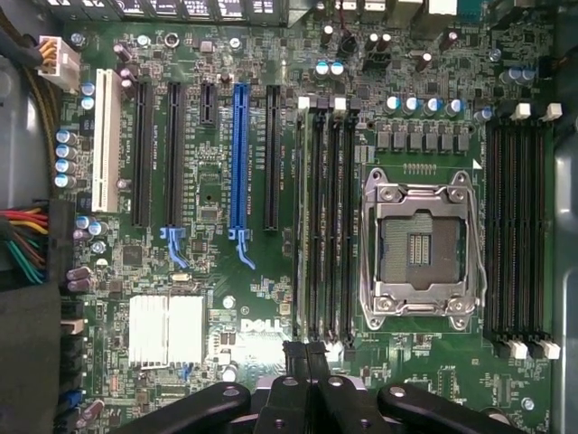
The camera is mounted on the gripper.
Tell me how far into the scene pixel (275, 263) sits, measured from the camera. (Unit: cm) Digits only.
22.7

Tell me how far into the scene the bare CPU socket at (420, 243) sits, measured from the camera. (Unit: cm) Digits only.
22.8

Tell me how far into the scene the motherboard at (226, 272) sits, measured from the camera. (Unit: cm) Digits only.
22.6

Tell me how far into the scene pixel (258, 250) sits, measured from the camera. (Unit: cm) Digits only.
22.7

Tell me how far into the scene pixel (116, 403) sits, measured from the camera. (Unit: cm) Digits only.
22.3

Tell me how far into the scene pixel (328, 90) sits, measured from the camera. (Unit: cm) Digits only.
23.1

